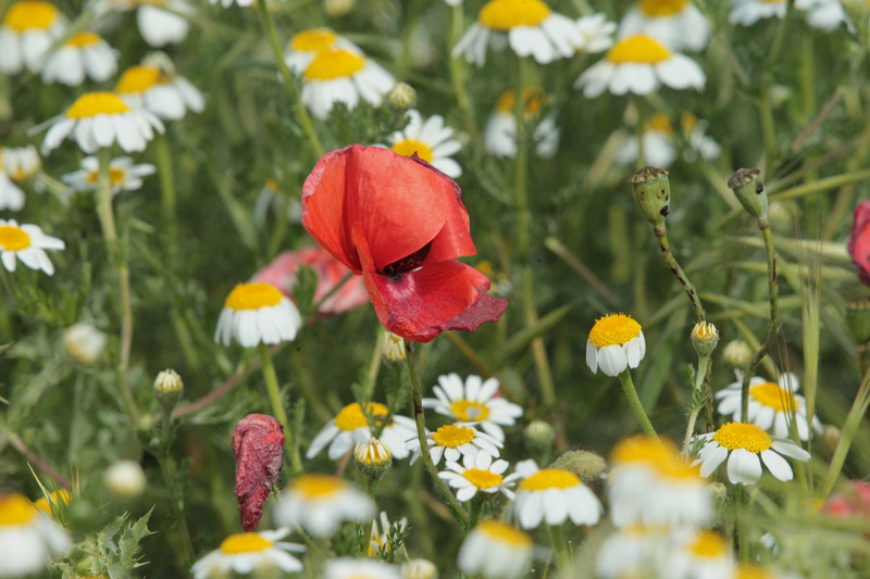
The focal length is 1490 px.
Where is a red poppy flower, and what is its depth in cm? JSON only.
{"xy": [400, 240], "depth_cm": 33.5}
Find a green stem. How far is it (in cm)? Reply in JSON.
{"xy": [422, 438], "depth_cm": 31.8}
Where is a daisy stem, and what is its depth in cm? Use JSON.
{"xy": [121, 275], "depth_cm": 43.5}
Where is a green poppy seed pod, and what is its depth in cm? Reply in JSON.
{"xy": [651, 193], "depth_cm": 32.7}
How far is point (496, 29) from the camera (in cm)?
46.9
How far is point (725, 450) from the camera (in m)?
0.32
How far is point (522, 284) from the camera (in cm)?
48.7
